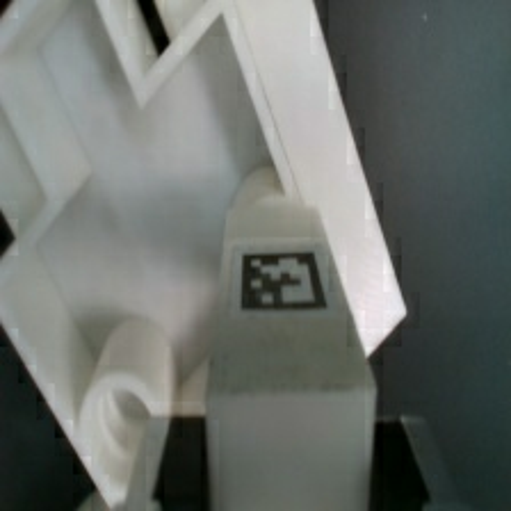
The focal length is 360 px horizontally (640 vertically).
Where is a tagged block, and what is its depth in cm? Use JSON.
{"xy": [286, 343], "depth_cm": 7.4}
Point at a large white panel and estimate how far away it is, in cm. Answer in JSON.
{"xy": [206, 138], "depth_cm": 14.6}
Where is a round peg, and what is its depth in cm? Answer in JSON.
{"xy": [126, 407], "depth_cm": 16.3}
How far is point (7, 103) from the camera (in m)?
0.115
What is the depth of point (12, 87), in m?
0.118
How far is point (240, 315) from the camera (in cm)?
8.0
